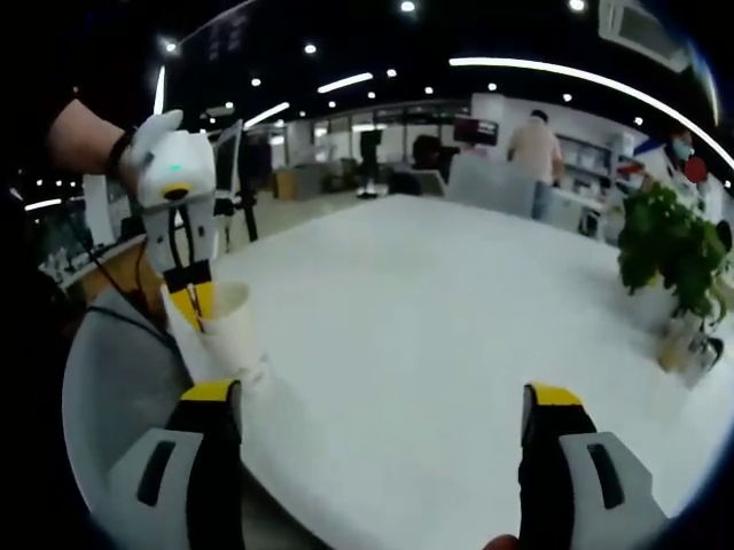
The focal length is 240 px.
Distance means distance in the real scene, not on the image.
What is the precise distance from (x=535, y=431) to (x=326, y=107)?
6.56m

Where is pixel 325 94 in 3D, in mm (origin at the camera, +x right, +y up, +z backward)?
(-1237, 4240, -4317)

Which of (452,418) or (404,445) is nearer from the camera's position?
(404,445)

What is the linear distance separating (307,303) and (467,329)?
0.883ft

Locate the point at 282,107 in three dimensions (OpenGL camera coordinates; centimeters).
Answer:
(-232.2, 414.5, -445.6)

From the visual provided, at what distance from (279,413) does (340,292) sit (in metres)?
0.25

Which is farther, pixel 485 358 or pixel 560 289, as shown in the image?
pixel 560 289

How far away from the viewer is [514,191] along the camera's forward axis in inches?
37.87

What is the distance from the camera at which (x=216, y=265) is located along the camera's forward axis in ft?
1.86

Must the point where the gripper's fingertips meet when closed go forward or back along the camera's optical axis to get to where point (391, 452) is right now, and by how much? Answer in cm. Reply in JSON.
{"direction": "forward", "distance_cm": 6.3}

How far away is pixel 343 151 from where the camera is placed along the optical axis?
5143 millimetres

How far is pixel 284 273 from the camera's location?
0.51 m

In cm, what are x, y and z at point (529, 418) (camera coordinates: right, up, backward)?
(6.1, -5.7, -7.3)

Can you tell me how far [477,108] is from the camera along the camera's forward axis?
3.82 m

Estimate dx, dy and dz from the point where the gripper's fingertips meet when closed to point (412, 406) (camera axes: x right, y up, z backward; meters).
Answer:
(0.025, -0.084, -0.111)

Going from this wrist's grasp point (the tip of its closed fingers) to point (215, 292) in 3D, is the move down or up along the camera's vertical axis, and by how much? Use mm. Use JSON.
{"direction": "up", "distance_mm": 41}

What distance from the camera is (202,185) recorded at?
15.5 centimetres

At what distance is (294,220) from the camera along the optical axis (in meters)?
3.60

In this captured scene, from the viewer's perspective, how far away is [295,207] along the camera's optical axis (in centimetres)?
434.6

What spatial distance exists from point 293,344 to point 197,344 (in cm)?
17.5

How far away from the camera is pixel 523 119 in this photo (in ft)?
11.07

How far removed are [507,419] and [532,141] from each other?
2469mm

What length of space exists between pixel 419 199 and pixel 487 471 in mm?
1169

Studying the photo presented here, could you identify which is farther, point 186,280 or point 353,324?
point 353,324

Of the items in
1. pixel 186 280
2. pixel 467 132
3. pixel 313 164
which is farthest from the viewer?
pixel 313 164

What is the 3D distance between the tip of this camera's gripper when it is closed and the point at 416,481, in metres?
0.13

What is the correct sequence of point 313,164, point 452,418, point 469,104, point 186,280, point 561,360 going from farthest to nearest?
point 313,164, point 469,104, point 561,360, point 452,418, point 186,280
